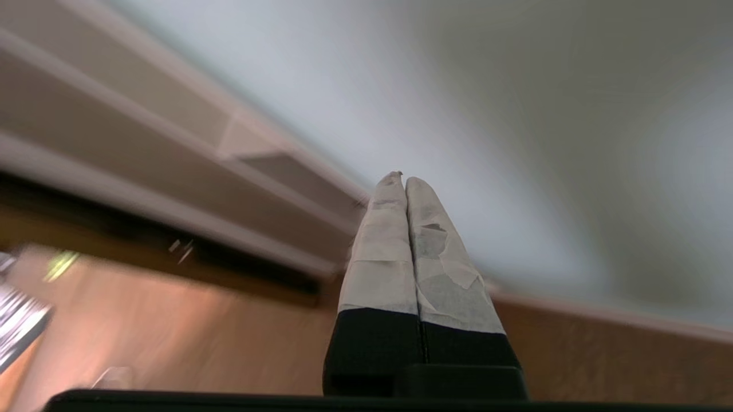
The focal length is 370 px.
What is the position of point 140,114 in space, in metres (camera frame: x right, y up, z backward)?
(-0.375, 0.153, -0.599)

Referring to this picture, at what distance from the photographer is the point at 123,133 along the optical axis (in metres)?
0.583

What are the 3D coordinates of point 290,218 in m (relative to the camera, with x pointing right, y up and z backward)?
(-0.185, -0.027, -0.875)

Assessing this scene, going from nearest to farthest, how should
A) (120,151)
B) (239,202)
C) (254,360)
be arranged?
(120,151)
(239,202)
(254,360)

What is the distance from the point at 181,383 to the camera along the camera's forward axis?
4.161 ft

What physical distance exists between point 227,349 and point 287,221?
2.044 ft

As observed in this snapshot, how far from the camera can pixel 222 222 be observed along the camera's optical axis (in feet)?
2.417

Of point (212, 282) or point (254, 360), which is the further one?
point (254, 360)

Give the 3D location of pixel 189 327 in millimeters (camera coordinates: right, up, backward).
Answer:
(-670, -447, -1365)

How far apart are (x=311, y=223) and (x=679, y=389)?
2.612 ft

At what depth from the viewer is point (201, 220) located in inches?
27.94

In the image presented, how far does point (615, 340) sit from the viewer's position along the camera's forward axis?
0.703m

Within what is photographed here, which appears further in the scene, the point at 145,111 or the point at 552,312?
the point at 552,312

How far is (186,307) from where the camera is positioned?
141.3 centimetres

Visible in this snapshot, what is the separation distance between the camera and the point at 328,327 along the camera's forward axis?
3.485 ft

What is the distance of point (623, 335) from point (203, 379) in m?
1.210

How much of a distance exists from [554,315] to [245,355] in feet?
2.975

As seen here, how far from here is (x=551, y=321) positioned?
2.549ft

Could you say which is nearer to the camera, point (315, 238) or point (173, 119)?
point (173, 119)

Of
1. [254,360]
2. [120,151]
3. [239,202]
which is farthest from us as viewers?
[254,360]

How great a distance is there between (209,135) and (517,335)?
0.756 metres

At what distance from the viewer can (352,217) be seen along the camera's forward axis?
102.1cm

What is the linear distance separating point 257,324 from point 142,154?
0.748 metres
